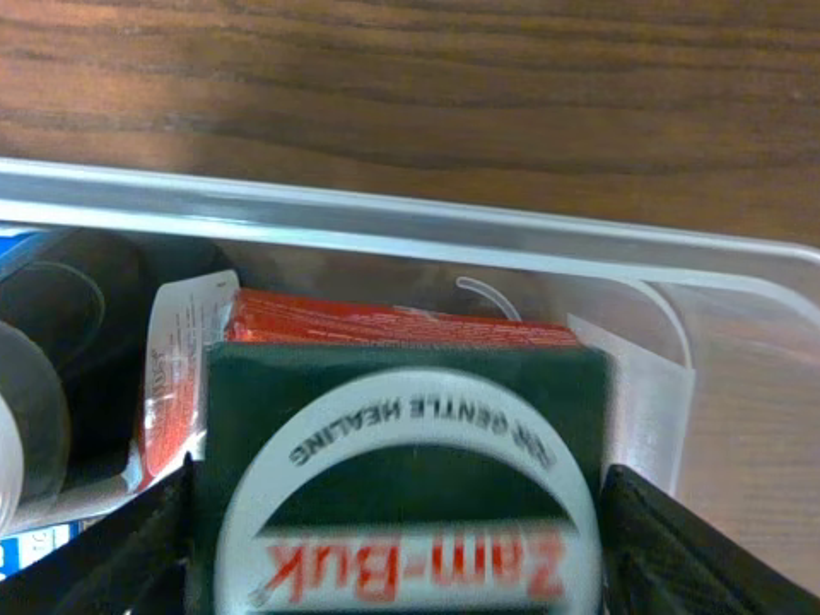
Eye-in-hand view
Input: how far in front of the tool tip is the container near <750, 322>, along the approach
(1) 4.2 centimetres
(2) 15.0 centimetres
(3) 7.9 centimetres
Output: (3) 7.9 centimetres
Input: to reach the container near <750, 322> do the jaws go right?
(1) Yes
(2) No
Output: (1) Yes
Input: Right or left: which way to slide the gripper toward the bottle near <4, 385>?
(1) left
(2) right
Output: (1) left
